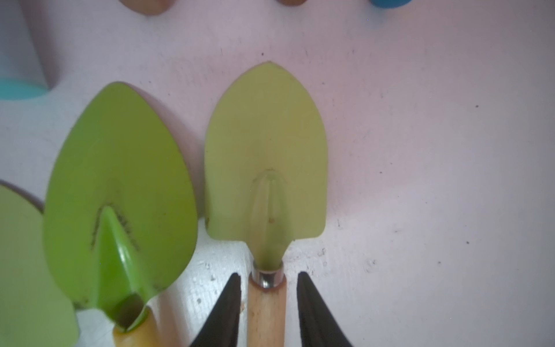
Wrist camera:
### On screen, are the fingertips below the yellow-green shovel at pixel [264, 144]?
yes

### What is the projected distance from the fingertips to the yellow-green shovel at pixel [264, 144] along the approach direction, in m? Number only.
0.045

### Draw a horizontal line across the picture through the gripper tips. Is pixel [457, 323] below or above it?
below

